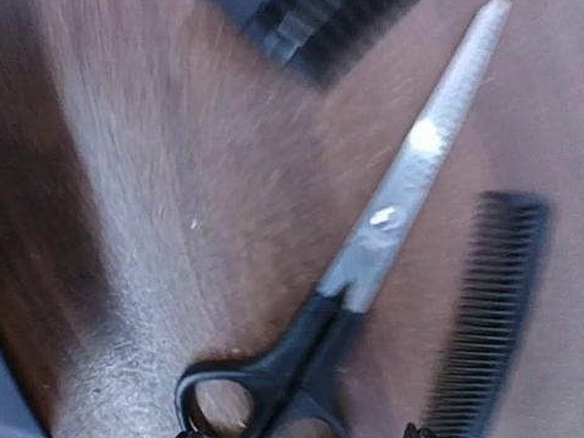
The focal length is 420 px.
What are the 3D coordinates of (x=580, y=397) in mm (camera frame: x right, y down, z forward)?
(109, 67, 121)

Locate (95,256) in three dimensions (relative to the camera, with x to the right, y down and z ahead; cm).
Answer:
(-5.1, 0.9, 10.1)

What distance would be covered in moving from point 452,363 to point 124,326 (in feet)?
0.308

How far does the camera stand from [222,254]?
0.103 m

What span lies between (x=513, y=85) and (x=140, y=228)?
4.21 inches

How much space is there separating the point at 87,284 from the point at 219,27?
0.243 ft

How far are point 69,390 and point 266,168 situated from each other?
0.288 ft

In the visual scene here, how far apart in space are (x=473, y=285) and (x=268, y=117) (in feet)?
0.235

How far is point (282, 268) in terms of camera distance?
10.5cm

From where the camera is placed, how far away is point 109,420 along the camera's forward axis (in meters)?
0.109

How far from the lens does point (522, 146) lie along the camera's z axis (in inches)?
4.11

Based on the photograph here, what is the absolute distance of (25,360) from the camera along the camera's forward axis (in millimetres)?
104

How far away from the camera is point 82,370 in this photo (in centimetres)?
10.6

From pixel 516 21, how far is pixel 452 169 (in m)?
0.049

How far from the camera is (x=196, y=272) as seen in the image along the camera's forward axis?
10.3 cm

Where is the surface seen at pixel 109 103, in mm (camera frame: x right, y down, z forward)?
(-45, -29, 95)

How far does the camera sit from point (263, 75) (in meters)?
0.097

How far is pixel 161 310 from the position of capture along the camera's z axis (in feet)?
0.342
